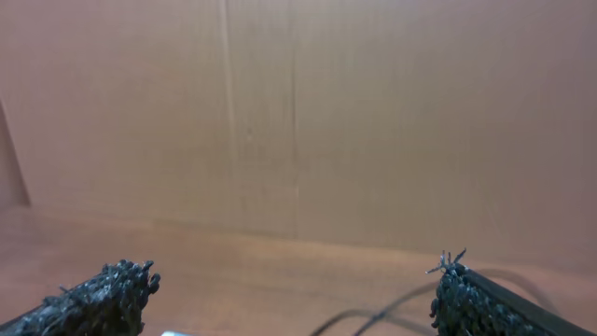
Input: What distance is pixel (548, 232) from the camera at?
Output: 53.8 cm
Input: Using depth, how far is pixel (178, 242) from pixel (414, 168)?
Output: 52.9 cm
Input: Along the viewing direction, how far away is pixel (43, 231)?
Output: 75.9 cm
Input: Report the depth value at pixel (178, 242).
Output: 68.2 cm
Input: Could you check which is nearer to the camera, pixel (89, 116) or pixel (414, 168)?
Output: pixel (414, 168)
